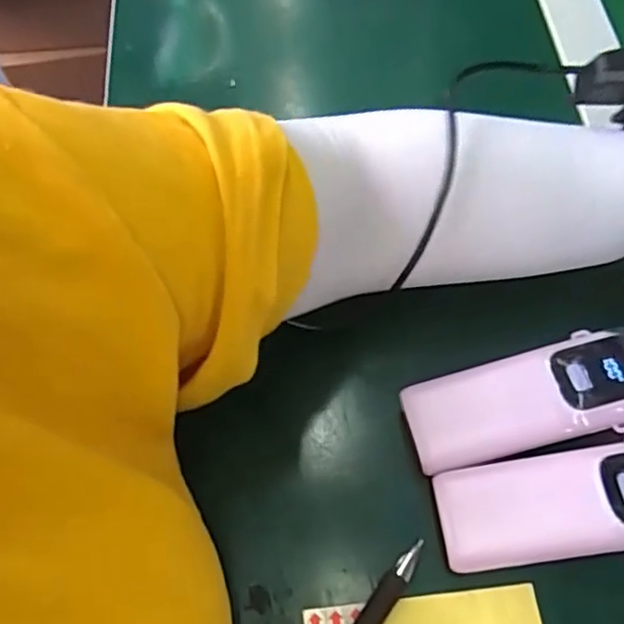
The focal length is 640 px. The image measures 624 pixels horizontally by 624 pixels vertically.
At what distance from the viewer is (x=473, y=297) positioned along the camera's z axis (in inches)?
13.07

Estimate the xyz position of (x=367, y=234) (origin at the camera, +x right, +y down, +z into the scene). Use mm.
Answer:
(25, -35, 301)

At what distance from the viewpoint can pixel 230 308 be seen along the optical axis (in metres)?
0.228

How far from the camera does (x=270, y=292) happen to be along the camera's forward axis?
0.742ft

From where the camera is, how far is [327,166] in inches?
11.40

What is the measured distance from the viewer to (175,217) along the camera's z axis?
20.8 centimetres

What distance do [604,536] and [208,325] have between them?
0.181m

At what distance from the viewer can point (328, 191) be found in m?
0.293

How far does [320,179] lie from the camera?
290 millimetres

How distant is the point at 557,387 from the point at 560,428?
0.018m

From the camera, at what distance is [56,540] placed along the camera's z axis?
0.181 m

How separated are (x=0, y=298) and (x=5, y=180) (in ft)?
0.101

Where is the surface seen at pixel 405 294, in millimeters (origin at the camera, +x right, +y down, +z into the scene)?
(48, -8, 331)

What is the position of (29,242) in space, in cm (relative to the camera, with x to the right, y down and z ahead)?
(-7.5, -1.8, 17.1)

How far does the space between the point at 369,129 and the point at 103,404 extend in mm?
173

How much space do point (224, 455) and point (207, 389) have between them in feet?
0.185

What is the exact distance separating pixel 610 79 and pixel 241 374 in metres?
0.200

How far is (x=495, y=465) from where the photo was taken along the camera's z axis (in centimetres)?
28.3
